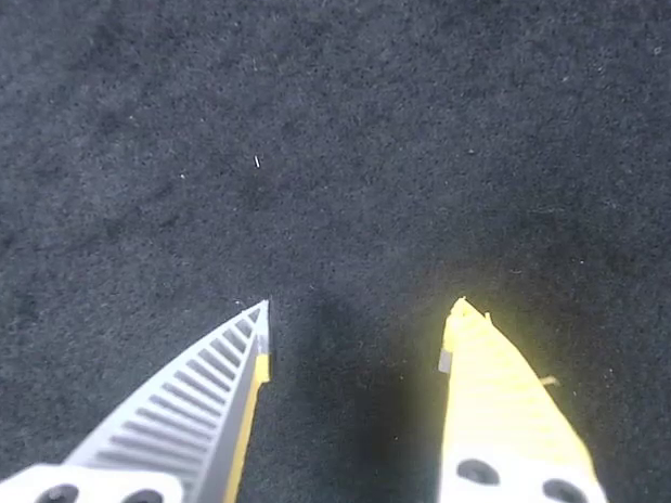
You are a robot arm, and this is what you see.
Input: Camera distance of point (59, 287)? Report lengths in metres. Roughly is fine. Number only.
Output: 0.14
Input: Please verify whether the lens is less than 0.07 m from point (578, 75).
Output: no
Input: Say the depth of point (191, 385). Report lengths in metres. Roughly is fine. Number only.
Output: 0.10
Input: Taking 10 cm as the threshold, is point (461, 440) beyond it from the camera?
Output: no
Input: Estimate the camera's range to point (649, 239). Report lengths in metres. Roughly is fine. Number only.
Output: 0.16
